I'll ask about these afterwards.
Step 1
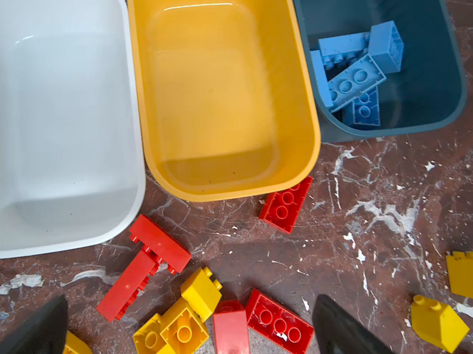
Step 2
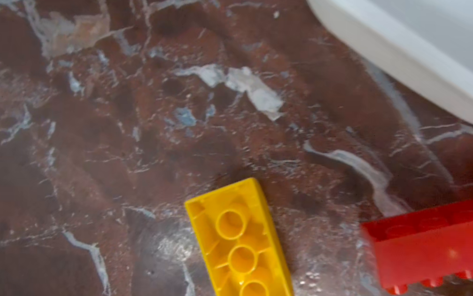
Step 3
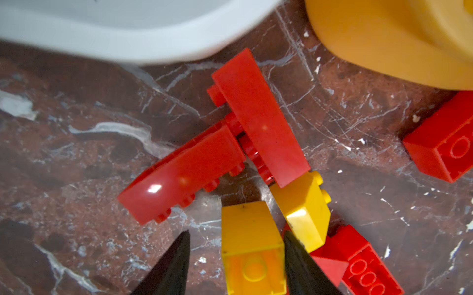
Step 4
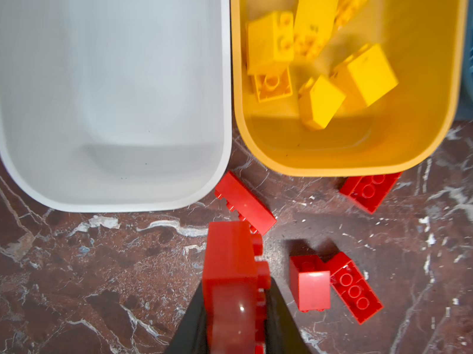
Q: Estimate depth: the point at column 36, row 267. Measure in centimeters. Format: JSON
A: {"result_cm": 21.8}
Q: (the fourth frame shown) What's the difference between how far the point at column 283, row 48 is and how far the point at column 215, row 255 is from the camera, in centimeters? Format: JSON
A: {"result_cm": 7.4}
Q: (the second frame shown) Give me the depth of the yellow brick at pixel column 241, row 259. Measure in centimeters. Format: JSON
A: {"result_cm": 14.2}
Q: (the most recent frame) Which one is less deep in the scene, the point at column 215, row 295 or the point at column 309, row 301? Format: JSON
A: {"result": "point at column 215, row 295"}
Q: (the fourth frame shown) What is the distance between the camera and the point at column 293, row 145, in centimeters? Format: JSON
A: {"result_cm": 20.7}
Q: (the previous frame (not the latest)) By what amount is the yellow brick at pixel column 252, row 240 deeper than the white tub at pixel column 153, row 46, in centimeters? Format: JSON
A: {"result_cm": 5.3}
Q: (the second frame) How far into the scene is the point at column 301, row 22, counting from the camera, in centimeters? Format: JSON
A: {"result_cm": 15.5}
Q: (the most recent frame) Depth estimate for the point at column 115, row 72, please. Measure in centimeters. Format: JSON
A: {"result_cm": 19.5}
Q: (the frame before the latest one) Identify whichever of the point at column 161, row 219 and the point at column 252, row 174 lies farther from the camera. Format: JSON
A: {"result": "point at column 252, row 174"}
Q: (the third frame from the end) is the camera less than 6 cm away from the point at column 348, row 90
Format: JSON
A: {"result": false}
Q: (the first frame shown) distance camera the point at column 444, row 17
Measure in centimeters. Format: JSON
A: {"result_cm": 30.3}
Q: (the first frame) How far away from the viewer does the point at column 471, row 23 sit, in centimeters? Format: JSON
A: {"result_cm": 40.6}
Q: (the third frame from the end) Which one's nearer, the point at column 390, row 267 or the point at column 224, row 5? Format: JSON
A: {"result": "point at column 390, row 267"}
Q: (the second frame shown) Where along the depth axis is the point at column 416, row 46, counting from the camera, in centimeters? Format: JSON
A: {"result_cm": 8.5}
